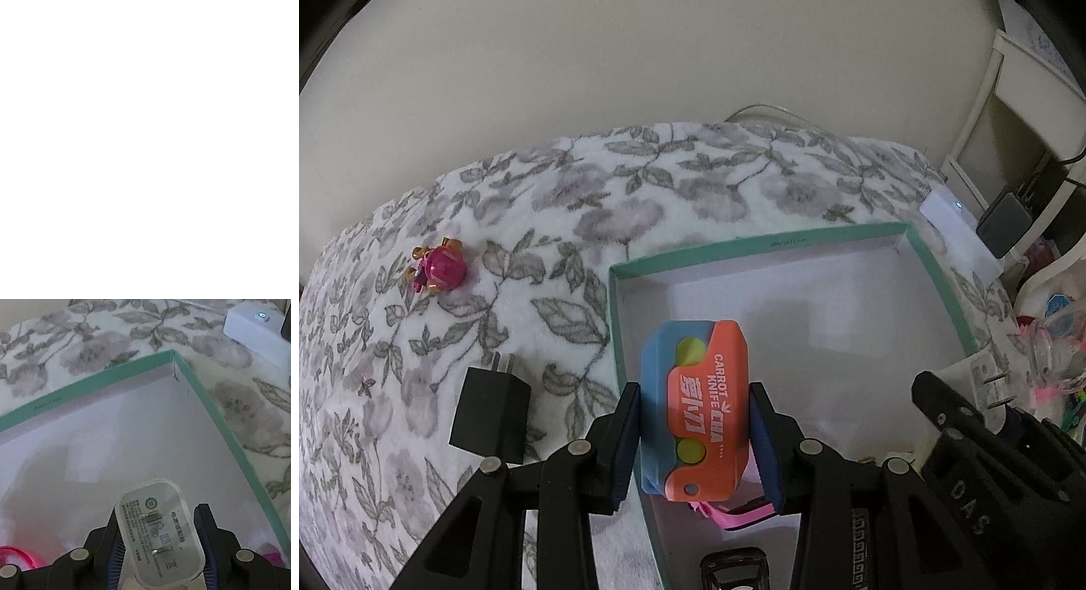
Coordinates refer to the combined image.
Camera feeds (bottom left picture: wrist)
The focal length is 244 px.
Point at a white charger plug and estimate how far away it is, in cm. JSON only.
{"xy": [159, 535], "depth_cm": 8.6}
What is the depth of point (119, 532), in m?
0.090
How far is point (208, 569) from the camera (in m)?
0.079
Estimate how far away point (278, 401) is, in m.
0.203
